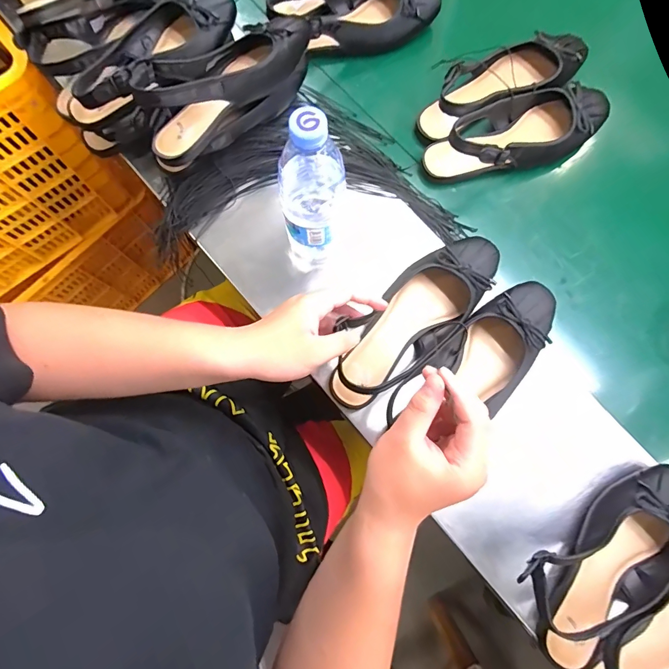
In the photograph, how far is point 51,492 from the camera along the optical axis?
0.233 m

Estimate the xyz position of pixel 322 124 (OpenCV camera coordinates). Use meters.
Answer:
(-0.010, -0.171, 0.314)

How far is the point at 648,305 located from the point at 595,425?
0.183 metres

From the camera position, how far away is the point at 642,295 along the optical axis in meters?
0.523

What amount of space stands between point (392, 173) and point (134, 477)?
18.86 inches

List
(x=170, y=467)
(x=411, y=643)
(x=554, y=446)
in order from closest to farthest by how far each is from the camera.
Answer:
(x=170, y=467), (x=554, y=446), (x=411, y=643)

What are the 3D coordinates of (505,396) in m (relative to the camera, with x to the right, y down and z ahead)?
(0.194, 0.070, 0.439)

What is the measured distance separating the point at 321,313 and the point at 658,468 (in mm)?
422

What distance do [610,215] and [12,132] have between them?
93.7 centimetres

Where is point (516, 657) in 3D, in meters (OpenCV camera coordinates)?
(0.552, 0.983, 1.174)

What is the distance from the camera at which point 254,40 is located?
48.5cm

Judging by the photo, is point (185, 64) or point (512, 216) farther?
point (512, 216)

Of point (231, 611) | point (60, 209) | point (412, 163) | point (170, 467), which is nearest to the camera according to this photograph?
point (231, 611)

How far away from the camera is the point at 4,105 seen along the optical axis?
59.0cm

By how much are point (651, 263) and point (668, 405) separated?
0.192 m

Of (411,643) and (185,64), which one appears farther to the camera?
(411,643)

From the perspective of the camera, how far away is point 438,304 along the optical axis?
1.584 ft

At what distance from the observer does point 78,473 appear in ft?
0.861

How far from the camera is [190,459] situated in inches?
14.86

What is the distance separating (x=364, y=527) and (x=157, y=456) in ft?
0.639

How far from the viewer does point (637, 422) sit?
19.49 inches

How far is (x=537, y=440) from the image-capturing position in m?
0.518

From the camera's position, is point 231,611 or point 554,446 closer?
point 231,611
